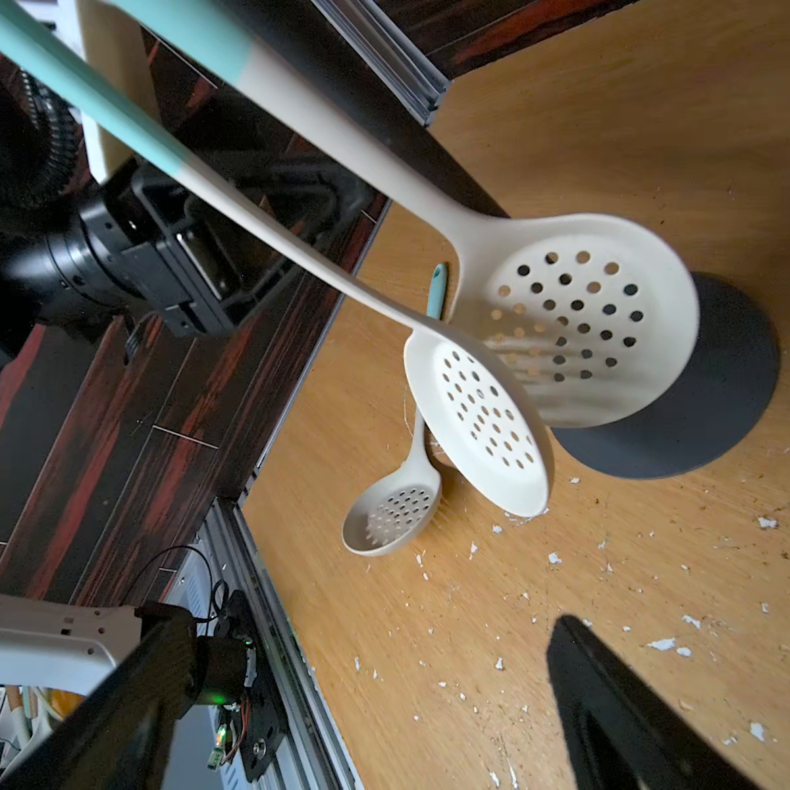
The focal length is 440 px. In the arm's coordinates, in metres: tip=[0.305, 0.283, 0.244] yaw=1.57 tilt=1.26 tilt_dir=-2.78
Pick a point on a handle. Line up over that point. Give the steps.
Handle: pixel (218, 45)
Going straight down, the gripper lands at: (705, 703)
Error right in the picture ≈ 0.019 m, ignoring height (the point only appears left of the landing spot because of the viewpoint)
Error up in the picture ≈ 0.130 m
Picture right, in the arm's axes = (cos(yaw), sin(yaw)) = (cos(1.57), sin(1.57)) = (0.001, 1.000)
Picture up, in the arm's axes = (-sin(yaw), cos(yaw)) = (-1.000, 0.001)
Move = error right × picture right + error up × picture up = 0.019 × (0.001, 1.000) + 0.130 × (-1.000, 0.001) = (-0.130, 0.019) m
Goal = tip + move = (0.305, 0.283) + (-0.130, 0.019) = (0.175, 0.302) m
Distance to move = √((-0.130)² + 0.019²) = 0.131 m
Lined up before moving (within 0.02 m)? 0.131 ≥ 0.02, so no
